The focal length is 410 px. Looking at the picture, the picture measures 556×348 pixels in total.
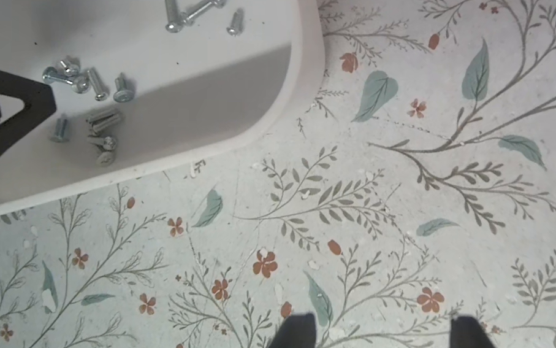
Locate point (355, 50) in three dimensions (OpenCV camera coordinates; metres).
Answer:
(0.047, -0.070, 0.240)

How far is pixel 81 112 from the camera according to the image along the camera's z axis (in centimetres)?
33.5

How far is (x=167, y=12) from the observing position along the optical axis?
28.8cm

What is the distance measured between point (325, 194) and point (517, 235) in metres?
0.114

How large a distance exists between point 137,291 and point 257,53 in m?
0.177

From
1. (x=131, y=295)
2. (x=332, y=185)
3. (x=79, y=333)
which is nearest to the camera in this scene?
(x=332, y=185)

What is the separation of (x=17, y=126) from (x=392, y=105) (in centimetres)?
19.6

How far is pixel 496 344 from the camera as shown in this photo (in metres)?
0.222

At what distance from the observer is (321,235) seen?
264 mm

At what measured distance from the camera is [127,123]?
0.318m

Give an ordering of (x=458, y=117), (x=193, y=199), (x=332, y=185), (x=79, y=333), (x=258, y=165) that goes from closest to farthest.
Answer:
1. (x=458, y=117)
2. (x=332, y=185)
3. (x=258, y=165)
4. (x=193, y=199)
5. (x=79, y=333)

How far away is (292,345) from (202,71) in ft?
0.738

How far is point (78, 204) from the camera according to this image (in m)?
0.349

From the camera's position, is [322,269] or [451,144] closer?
[451,144]

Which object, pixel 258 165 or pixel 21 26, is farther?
pixel 21 26

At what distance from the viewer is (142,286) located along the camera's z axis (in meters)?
0.329

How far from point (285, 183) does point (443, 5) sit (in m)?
0.141

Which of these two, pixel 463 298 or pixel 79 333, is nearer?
pixel 463 298

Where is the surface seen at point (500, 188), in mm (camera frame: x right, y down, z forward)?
(123, 9, 211)

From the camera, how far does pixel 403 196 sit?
23.7cm

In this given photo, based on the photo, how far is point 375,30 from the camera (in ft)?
0.765

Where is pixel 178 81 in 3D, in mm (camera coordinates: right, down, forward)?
(-63, -59, 296)

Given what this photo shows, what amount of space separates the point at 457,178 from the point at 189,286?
191 millimetres
